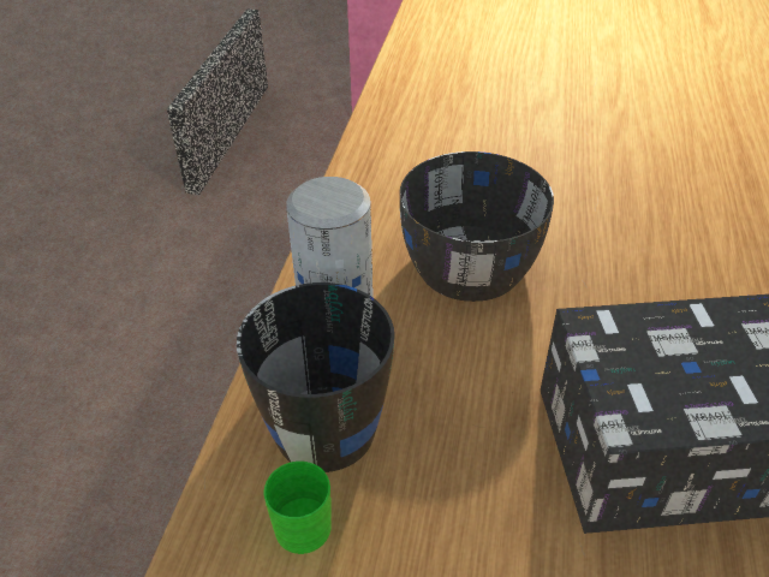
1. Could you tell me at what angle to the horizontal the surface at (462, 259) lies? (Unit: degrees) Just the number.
86
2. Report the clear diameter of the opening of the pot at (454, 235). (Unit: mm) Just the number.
115
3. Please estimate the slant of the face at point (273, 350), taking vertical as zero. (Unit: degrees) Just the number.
8
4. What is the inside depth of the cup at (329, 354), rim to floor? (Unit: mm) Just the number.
86
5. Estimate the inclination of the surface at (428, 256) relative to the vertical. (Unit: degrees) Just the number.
7
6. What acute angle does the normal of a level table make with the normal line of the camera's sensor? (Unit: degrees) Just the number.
47
